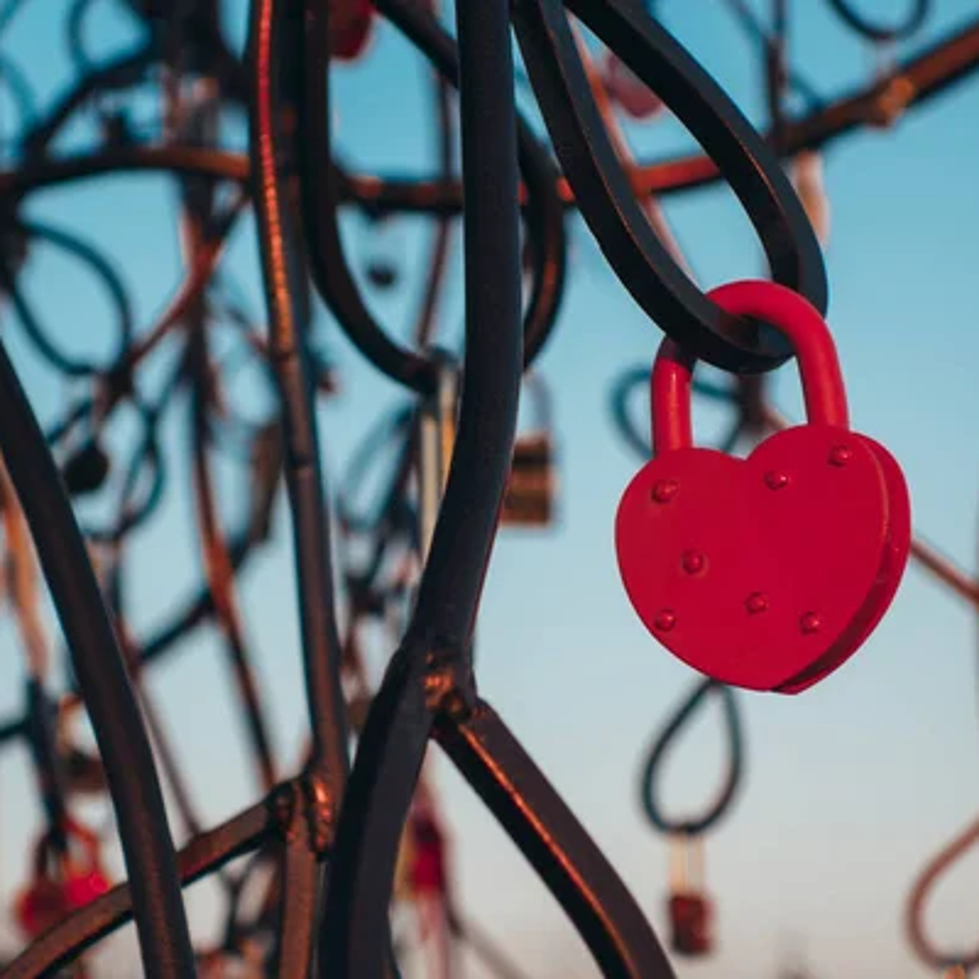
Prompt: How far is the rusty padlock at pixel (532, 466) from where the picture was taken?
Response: 129.0 cm

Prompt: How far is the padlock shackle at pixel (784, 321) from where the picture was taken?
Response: 63.6 cm

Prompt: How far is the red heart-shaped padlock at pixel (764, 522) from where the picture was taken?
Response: 62.3 cm

